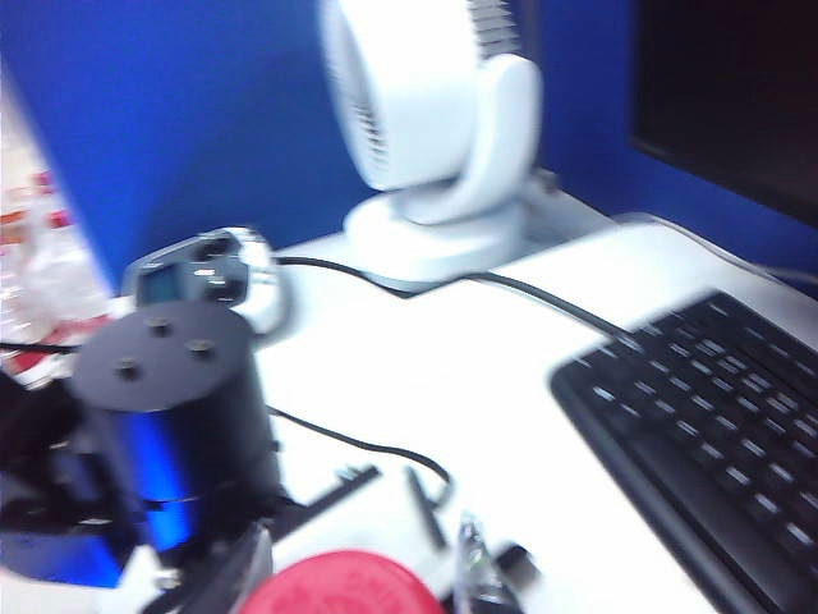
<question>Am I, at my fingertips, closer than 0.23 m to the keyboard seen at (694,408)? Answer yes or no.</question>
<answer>No.</answer>
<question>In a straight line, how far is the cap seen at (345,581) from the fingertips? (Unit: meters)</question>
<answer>0.012 m.</answer>
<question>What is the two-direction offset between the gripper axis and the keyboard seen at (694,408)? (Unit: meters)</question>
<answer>0.173 m right / 0.156 m down.</answer>
